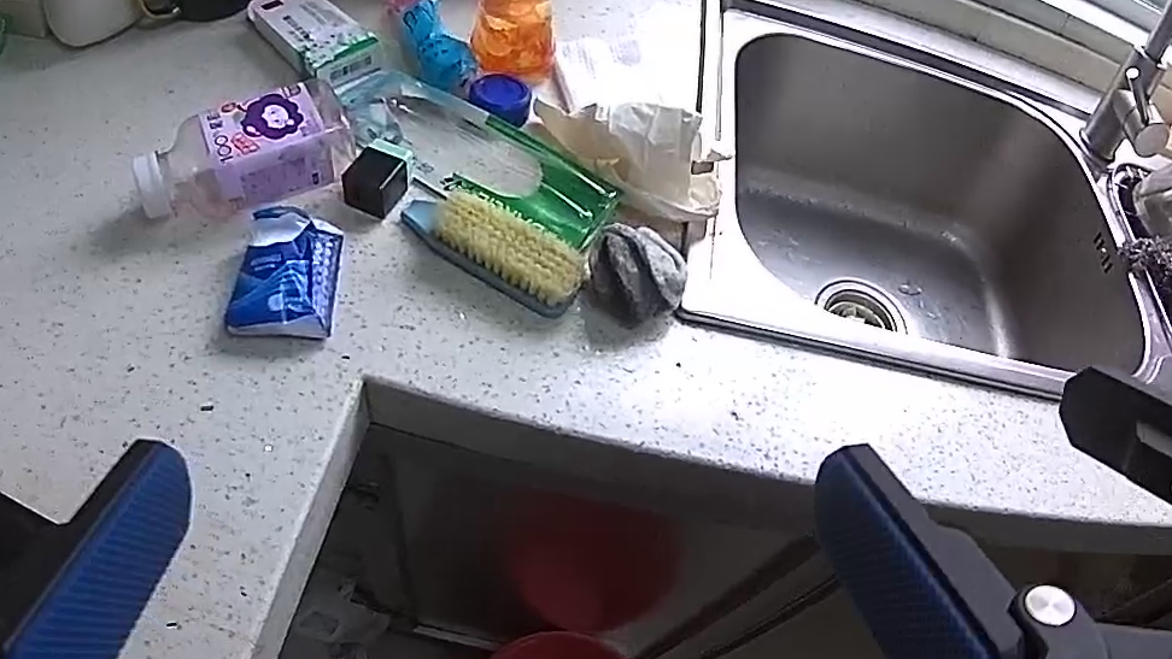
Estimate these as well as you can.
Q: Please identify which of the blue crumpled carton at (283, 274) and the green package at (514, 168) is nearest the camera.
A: Closer: the blue crumpled carton
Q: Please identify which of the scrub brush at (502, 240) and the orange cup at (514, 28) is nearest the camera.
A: Closer: the scrub brush
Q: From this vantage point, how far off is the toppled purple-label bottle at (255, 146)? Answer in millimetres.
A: Maybe 412 millimetres.
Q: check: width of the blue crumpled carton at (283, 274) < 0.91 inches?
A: nope
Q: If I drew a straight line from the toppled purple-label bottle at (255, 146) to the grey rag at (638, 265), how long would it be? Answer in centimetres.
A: About 22.9 centimetres.
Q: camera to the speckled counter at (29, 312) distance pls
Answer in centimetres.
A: Somewhere near 37.6 centimetres.
